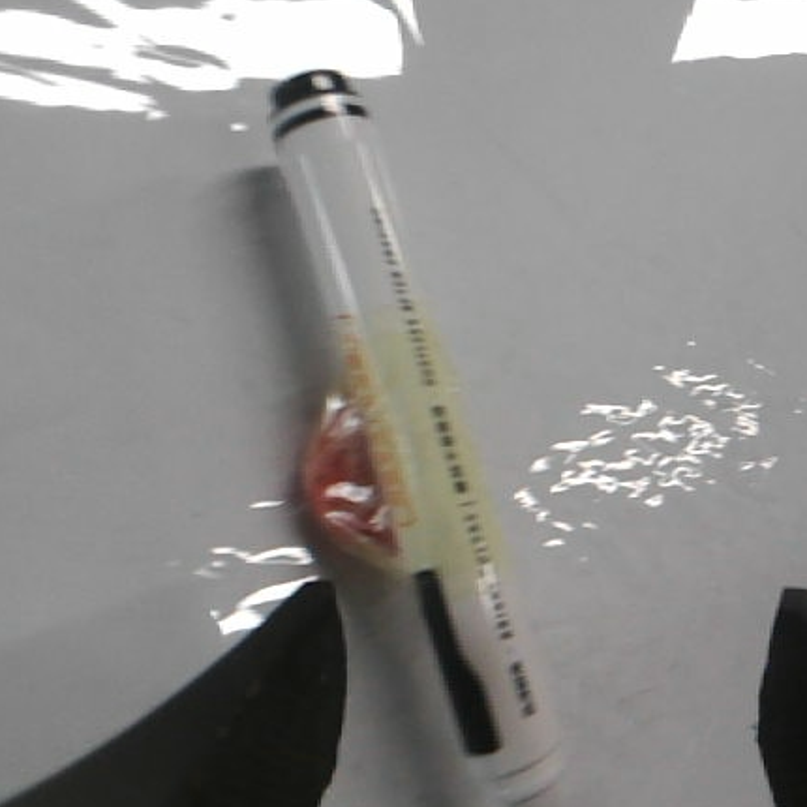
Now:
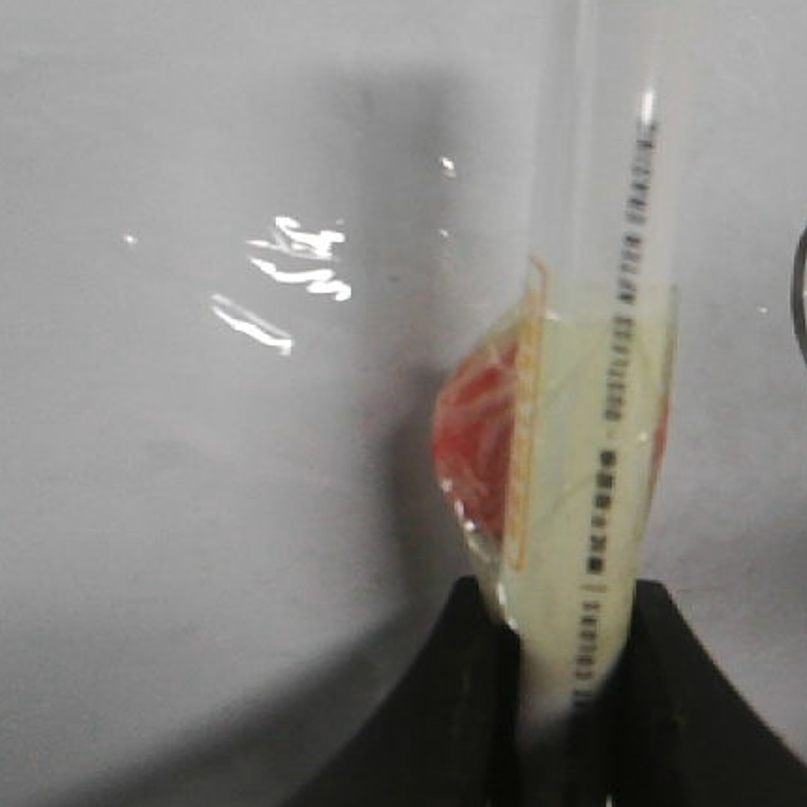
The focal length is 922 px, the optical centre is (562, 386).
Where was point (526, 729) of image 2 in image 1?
moved
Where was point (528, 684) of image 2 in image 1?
moved
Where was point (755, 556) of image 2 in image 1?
[672, 652]
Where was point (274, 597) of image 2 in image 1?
hidden
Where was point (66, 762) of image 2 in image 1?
out of view
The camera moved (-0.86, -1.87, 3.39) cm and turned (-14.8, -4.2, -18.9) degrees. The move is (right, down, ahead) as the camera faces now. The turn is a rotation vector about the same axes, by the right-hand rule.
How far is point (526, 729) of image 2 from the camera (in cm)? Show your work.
Match in image 1: it moved, so can't triangulate
Depth by eye ≈ 9.9 cm
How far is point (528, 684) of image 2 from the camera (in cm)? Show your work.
Match in image 1: it moved, so can't triangulate
Depth by eye ≈ 10.0 cm
